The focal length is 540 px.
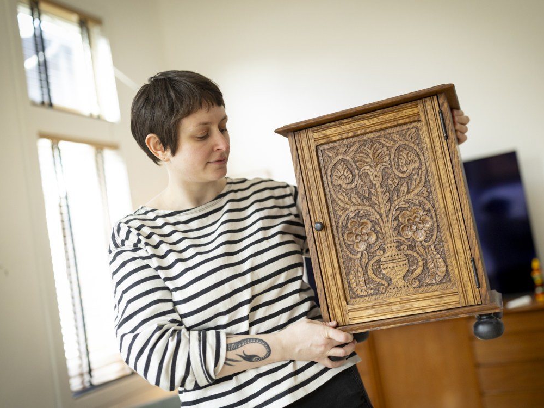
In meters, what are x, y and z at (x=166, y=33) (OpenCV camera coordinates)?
(-0.86, -1.39, 4.40)

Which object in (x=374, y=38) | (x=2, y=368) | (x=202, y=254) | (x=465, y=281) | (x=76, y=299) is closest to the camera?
(x=465, y=281)

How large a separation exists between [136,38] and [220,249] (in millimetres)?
3354

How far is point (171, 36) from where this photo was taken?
4.38 m

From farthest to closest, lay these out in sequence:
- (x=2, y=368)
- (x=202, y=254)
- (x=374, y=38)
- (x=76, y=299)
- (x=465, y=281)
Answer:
(x=374, y=38)
(x=76, y=299)
(x=2, y=368)
(x=202, y=254)
(x=465, y=281)

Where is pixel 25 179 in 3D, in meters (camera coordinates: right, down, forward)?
(-1.31, -0.13, 2.89)

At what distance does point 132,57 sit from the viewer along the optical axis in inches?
156

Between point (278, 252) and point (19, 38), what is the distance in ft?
8.50

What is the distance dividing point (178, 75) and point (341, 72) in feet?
9.44

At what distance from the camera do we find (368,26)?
12.3ft

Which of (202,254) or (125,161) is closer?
(202,254)

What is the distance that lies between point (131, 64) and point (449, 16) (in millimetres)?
2248

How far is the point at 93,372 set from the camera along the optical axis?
3186 millimetres

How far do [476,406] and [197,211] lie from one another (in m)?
2.60

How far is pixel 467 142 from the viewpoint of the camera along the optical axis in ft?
11.4

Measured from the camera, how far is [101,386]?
3169 mm

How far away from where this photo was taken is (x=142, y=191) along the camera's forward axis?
3.77m

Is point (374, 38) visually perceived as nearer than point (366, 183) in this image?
No

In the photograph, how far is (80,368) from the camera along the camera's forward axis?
308 centimetres

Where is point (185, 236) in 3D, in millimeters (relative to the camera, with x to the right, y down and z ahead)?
(-181, 69, 1131)

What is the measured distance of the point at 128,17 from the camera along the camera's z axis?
13.1ft

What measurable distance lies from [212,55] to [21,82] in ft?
5.35
